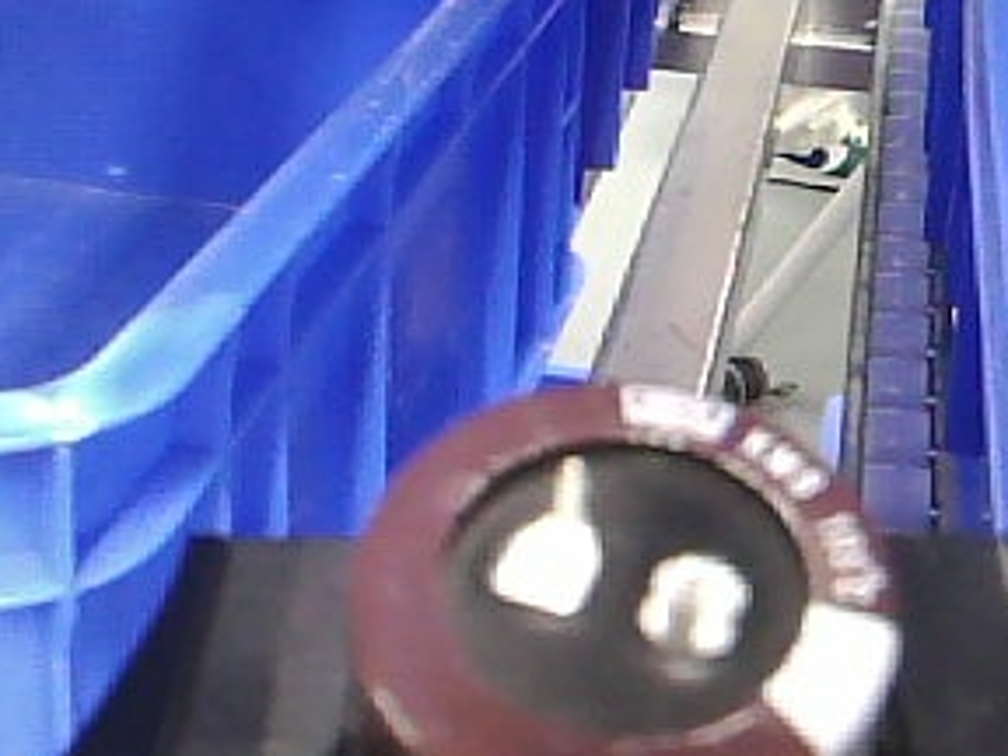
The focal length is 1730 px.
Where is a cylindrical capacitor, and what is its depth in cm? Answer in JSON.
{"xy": [624, 596], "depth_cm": 8.9}
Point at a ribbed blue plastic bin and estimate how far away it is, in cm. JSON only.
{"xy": [8, 204], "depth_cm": 66.6}
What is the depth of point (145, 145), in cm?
67.4
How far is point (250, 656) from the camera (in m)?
0.097
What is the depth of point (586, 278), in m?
0.666
